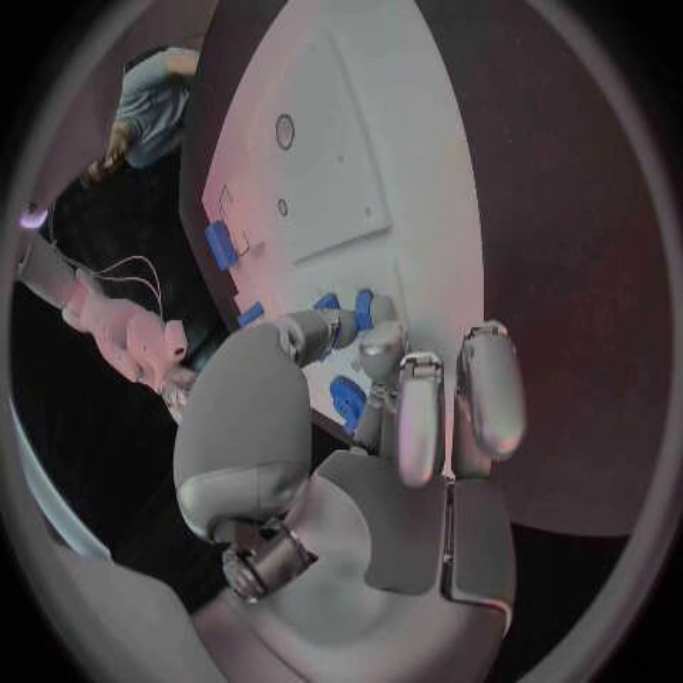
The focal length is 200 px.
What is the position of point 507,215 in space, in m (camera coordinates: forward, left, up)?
(0.069, -0.082, 0.051)

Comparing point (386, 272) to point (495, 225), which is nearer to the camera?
point (495, 225)

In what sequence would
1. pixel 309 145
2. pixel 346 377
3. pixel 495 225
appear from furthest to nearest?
pixel 346 377
pixel 309 145
pixel 495 225

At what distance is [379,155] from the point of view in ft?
0.293

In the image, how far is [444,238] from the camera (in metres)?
0.092

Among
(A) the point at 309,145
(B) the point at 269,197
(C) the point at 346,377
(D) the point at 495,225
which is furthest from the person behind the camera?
(C) the point at 346,377

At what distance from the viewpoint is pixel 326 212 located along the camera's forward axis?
0.125 meters

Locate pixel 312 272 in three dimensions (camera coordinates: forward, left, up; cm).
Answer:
(17.2, 2.9, 5.2)

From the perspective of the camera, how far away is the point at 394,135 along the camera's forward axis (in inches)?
3.11

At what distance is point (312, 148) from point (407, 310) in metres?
0.111

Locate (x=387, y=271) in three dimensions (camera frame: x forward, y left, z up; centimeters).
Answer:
(12.2, -2.9, 3.8)

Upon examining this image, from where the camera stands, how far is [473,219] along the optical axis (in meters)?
0.078

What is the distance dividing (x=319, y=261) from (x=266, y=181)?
79 mm

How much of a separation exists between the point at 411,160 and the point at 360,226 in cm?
4.6

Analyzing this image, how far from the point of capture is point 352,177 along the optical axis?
0.101 metres

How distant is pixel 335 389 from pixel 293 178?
18.3 centimetres

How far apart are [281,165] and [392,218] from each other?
0.098 meters

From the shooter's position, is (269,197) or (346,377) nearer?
(269,197)

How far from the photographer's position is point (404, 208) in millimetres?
97

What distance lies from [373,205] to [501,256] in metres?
0.076

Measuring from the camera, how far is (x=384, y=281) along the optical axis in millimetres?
126

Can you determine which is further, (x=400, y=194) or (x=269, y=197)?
(x=269, y=197)

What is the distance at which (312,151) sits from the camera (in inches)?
4.18
